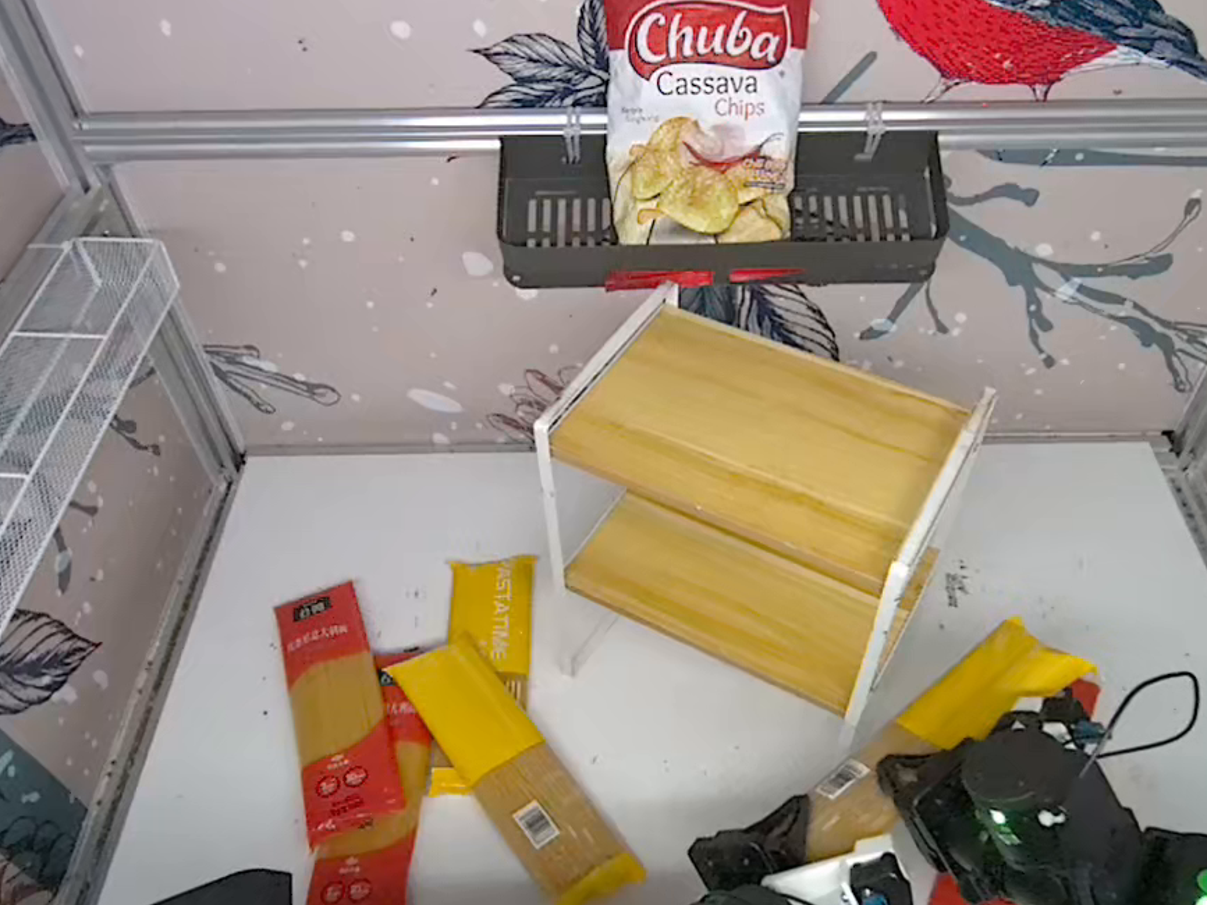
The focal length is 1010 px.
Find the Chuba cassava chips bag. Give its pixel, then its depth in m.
(706, 52), 0.852 m
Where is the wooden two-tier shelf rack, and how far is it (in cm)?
(763, 507), 73.7 cm
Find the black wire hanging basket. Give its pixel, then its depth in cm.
(855, 216), 108.5 cm
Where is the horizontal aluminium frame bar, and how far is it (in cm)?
(806, 117), 89.1 cm
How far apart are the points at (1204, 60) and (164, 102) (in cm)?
95.7
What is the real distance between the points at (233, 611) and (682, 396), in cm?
58.6
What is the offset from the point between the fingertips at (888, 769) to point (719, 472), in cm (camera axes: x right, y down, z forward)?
-12.8, -22.3, -0.2
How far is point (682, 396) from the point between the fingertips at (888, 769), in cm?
33.1
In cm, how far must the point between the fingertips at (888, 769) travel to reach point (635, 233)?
50.2
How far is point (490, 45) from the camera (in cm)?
92.8
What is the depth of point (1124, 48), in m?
0.925
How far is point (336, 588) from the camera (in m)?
1.084
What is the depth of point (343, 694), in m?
0.986
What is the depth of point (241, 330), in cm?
115.0
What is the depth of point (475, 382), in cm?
120.8
